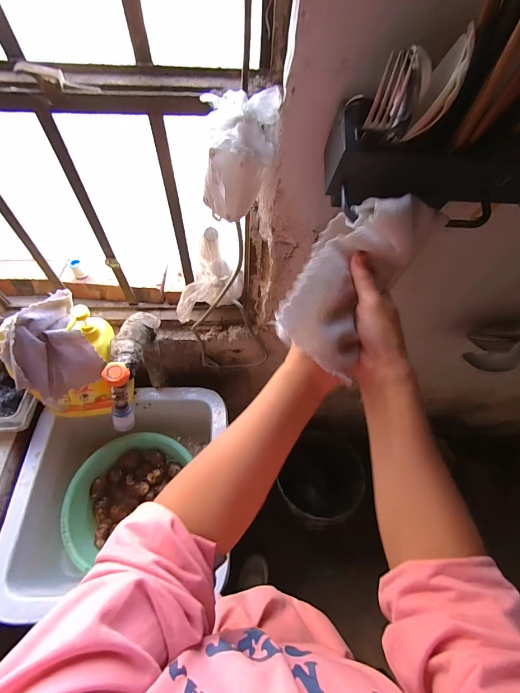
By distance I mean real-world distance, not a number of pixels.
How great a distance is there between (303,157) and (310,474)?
46.83 inches

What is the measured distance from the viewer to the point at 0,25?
348 mm

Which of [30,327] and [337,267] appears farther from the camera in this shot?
[30,327]

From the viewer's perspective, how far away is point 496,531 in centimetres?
146.9

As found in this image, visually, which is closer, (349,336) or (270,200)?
(349,336)

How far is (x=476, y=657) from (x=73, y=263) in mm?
849

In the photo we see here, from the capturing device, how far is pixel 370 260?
35.1 centimetres

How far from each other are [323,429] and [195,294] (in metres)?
0.860

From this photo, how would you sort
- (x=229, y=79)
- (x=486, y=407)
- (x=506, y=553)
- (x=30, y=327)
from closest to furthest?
(x=229, y=79) → (x=30, y=327) → (x=486, y=407) → (x=506, y=553)

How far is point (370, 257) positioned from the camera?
350 mm

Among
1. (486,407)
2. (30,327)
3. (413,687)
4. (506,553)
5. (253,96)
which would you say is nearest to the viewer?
(413,687)

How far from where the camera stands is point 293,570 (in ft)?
4.498

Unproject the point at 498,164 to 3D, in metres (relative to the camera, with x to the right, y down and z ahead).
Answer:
(0.254, -0.194, 0.352)

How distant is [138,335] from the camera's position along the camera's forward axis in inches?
25.80

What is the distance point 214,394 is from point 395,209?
669 millimetres

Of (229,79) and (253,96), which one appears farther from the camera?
(229,79)

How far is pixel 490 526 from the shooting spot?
4.893 ft

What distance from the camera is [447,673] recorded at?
0.788 feet

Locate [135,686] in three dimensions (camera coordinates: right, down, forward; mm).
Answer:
(-72, 197, 191)

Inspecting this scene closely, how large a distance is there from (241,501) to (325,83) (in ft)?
1.376

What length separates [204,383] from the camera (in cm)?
90.6

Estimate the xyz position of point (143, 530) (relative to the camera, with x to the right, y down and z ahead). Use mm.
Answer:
(-100, 157, 282)

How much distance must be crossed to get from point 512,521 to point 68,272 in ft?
6.231
